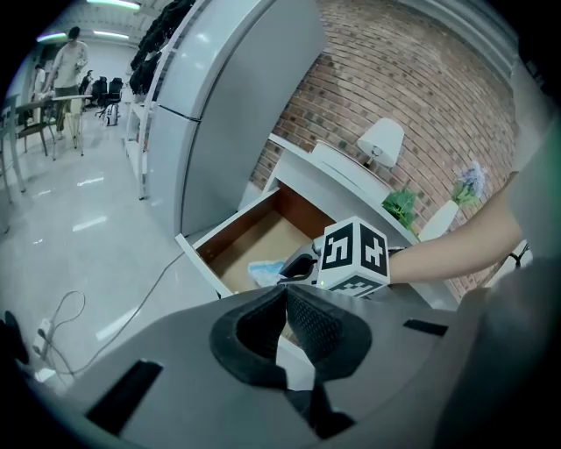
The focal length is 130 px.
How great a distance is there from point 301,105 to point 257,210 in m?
0.828

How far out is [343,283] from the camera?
0.125 m

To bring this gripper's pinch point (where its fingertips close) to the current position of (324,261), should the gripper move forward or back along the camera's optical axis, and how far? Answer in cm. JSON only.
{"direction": "forward", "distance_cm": 4.8}

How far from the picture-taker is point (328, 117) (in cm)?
66.0

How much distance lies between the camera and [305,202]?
371 mm

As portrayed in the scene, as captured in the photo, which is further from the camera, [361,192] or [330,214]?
[330,214]

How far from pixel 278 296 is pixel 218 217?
95.1 centimetres

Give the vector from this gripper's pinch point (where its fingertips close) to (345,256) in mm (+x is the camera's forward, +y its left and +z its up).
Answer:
(19, -59, 18)

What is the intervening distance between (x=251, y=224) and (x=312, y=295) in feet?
1.035

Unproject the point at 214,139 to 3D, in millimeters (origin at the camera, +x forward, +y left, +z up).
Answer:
(489, 297, 363)

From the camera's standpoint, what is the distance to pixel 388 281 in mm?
118

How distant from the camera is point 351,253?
0.401 ft

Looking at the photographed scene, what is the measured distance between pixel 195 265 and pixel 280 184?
29.0 cm

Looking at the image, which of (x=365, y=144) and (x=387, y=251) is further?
(x=365, y=144)

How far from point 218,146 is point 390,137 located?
78.2 cm

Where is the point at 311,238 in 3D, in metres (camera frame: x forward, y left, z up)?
(0.435, -0.099, -0.056)

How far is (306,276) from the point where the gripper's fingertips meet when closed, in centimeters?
11.1

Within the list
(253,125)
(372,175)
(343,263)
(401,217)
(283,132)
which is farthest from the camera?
(283,132)

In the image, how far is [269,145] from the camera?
0.869 m

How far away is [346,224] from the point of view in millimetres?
151

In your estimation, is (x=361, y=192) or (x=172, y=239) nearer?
(x=361, y=192)

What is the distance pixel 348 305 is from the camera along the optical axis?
0.069m

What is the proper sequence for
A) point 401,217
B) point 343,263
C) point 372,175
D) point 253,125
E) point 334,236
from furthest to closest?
point 253,125 > point 401,217 > point 372,175 > point 334,236 > point 343,263

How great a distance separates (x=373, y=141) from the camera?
1.480ft

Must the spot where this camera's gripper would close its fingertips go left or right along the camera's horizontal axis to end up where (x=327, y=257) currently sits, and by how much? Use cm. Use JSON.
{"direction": "right", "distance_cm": 4.8}

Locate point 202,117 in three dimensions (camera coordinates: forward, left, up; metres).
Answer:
(0.372, 0.295, 0.393)

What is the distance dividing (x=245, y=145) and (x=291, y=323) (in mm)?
808
